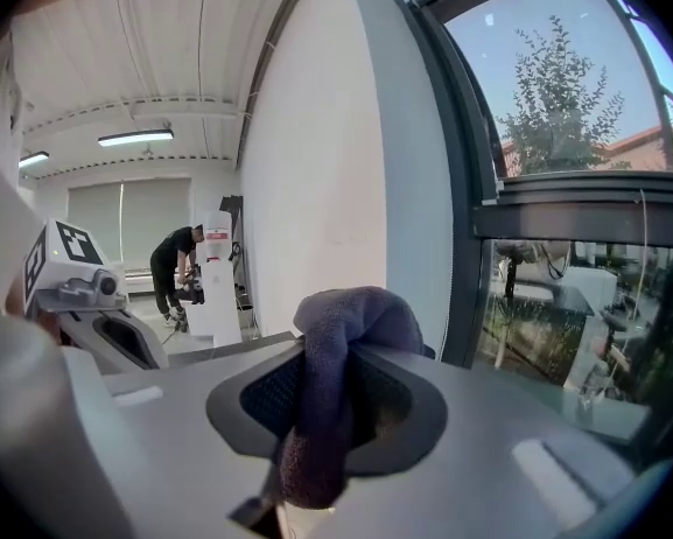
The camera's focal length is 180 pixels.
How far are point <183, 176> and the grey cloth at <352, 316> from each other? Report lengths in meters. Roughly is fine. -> 4.67 m
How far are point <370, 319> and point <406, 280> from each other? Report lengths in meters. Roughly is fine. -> 0.18 m
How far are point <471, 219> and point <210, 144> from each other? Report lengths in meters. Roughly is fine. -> 4.09 m
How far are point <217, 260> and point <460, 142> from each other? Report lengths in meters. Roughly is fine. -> 1.78 m
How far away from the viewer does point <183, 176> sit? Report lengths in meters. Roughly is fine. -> 2.75 m
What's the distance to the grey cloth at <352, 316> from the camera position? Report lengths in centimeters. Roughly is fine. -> 10 cm
